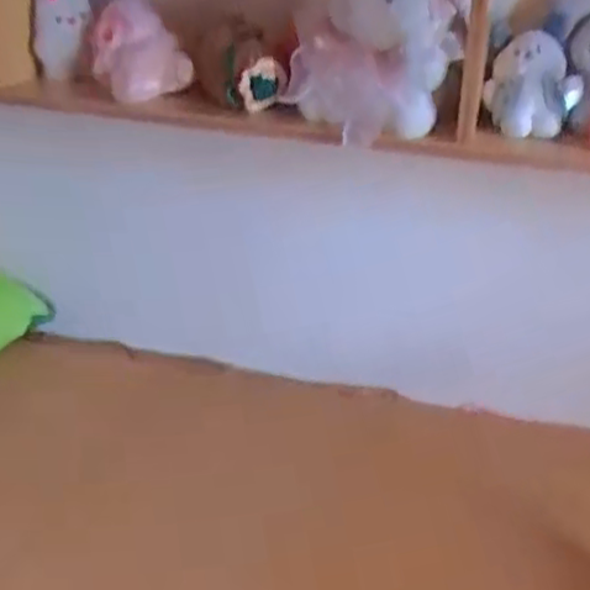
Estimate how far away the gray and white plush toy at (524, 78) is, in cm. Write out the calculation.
Endpoints: (526, 31), (526, 137)
Real size ~ 10.5 cm
Size in pixels = 137 - 31 = 106 px
Focal length ~ 810 px
Distance from the camera = focal length * real size / size in pixels = 810 * 10.5 / 106 = 80.2 cm
